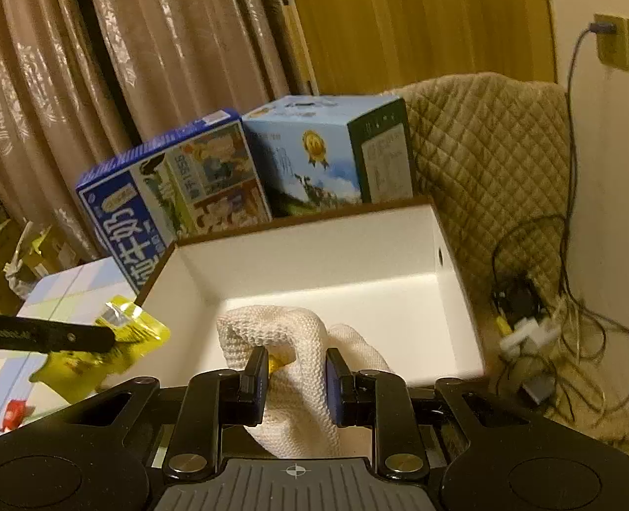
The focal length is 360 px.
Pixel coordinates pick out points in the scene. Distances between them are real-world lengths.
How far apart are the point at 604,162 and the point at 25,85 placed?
7.072 ft

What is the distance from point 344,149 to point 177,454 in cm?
45.0

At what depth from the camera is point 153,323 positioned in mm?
265

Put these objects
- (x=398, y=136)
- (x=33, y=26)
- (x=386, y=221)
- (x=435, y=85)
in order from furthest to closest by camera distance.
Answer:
(x=33, y=26), (x=435, y=85), (x=398, y=136), (x=386, y=221)

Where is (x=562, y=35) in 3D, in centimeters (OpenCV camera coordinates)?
(49.8, -43.9, 51.5)

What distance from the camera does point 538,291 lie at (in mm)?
763

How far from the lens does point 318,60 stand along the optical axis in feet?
1.932

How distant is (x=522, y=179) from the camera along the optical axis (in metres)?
0.649

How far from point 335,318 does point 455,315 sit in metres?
0.164

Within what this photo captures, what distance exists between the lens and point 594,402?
533 mm

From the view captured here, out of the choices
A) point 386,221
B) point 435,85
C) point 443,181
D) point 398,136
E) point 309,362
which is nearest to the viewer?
point 309,362

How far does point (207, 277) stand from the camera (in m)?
0.517

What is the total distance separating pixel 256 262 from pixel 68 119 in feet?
4.964

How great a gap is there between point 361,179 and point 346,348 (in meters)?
0.372

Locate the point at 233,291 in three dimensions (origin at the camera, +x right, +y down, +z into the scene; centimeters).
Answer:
(-11.7, 5.2, 53.0)

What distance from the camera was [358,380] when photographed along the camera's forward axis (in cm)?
9.8

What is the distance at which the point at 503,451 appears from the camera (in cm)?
5.6

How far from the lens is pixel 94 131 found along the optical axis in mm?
1369

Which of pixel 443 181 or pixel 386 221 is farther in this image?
pixel 443 181

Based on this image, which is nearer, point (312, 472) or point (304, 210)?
point (312, 472)

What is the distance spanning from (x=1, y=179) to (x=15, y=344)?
2122 millimetres

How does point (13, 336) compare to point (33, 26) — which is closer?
point (13, 336)

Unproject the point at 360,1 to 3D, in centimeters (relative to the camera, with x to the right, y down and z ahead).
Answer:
(8.5, -43.9, 52.7)
